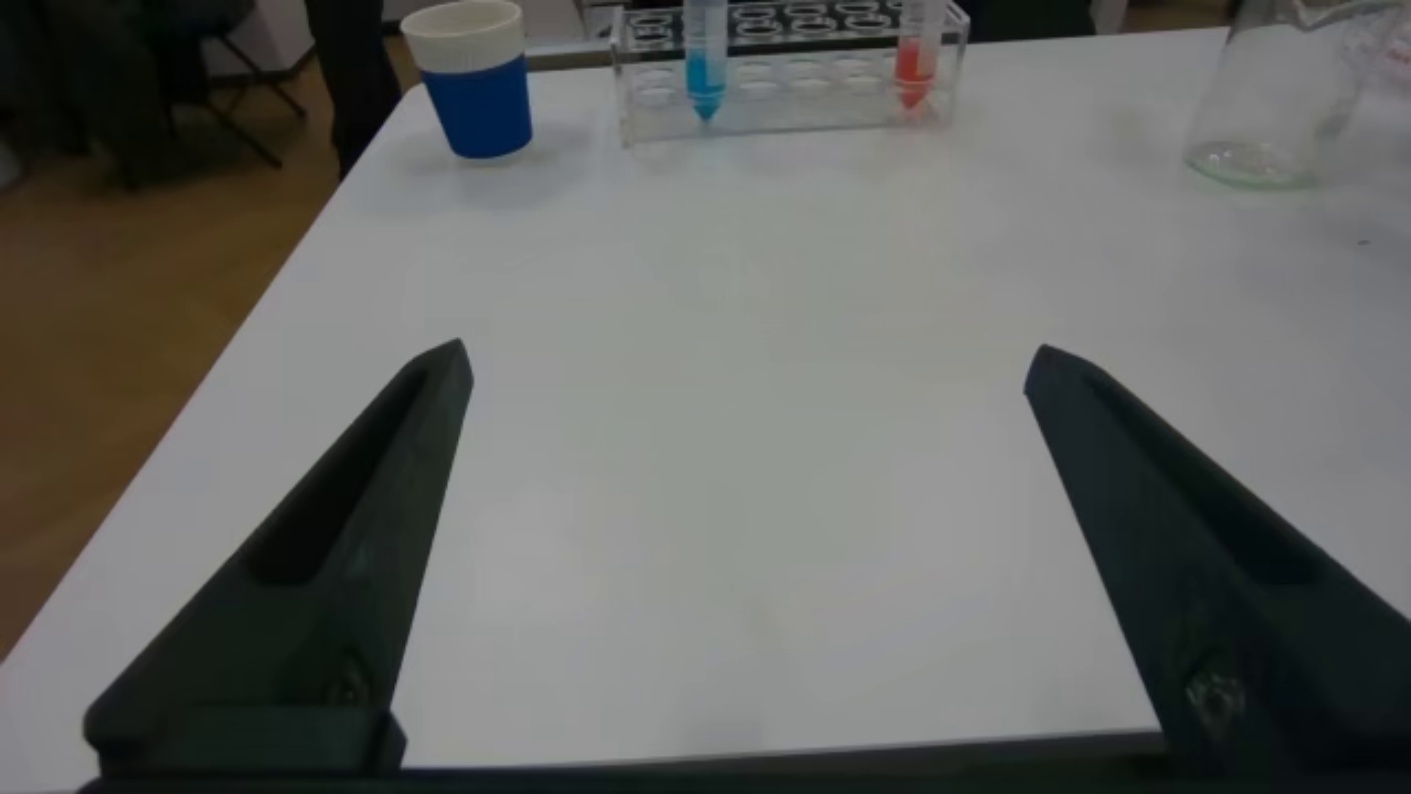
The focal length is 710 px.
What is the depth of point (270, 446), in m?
0.314
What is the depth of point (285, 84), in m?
2.740
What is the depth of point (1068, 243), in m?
0.396
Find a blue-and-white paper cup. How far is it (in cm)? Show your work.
Position in the image: (477, 129)
Endpoints: (427, 84), (526, 75)
Apparent size = √((526 - 427)² + (84 - 75)²) = 99 px
True size ≈ 6.4 cm
Distance from the camera = focal length · true size / apparent size = 710 · 6.4 / 99 = 45.9 cm
